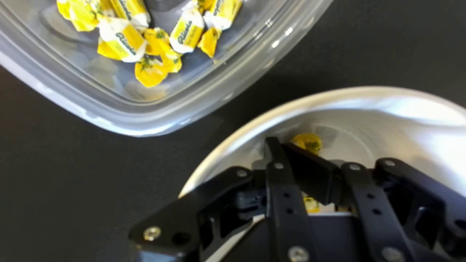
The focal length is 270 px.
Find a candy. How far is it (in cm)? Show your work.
Position in the image: (125, 41)
Endpoints: (110, 48), (134, 27)
Apparent span = √((134 - 110)² + (48 - 27)²) = 32 px
Real span ≈ 1.7 cm
Distance = focal length × real span / apparent span = 270 × 1.7 / 32 = 14.3 cm
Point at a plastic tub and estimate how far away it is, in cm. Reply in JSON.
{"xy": [88, 82], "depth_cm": 12.8}
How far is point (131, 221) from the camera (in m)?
0.206
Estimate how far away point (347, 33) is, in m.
0.167
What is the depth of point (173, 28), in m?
0.161
